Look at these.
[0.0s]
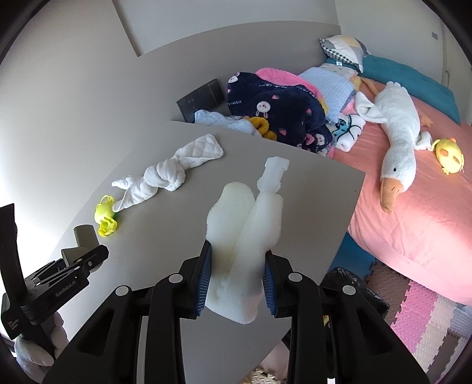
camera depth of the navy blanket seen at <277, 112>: 414 mm
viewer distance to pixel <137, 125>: 403 mm
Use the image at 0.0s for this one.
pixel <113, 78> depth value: 286 mm
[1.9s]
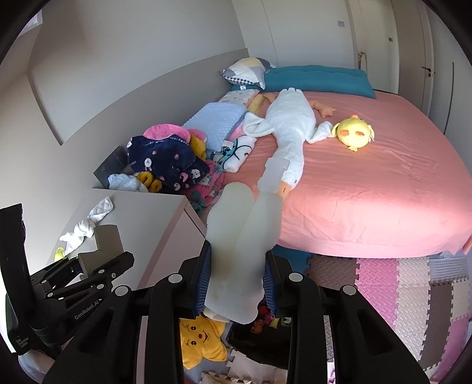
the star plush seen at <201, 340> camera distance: 669 mm
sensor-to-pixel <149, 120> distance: 775 mm
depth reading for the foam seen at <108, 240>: 160 mm
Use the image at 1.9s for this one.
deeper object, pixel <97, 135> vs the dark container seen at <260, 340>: The dark container seen at <260, 340>
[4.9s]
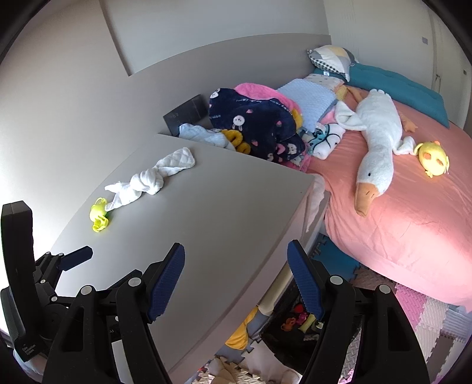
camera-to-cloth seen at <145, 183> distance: 303 mm
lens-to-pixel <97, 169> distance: 410 mm
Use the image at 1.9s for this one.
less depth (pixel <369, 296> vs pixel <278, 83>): Pixel <369, 296>
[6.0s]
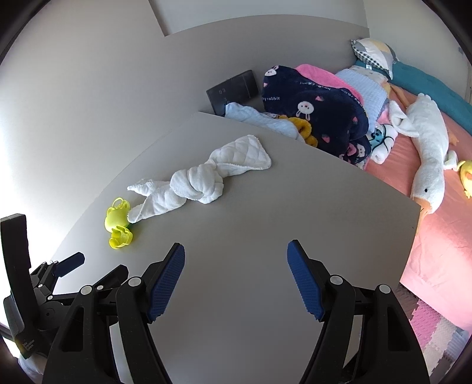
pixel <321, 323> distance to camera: 121 mm
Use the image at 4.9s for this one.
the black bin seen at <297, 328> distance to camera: 644 mm
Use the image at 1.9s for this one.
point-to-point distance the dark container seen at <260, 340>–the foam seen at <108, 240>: 844 mm
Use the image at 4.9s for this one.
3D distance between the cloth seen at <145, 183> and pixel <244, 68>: 717 mm
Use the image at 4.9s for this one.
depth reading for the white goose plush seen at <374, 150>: 515 mm
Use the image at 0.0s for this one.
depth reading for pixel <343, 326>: 48 mm
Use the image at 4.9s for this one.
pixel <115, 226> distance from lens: 302 mm
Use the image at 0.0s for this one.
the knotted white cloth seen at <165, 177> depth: 252 mm
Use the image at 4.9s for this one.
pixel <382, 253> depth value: 578 mm
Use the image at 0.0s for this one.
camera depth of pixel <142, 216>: 265 mm
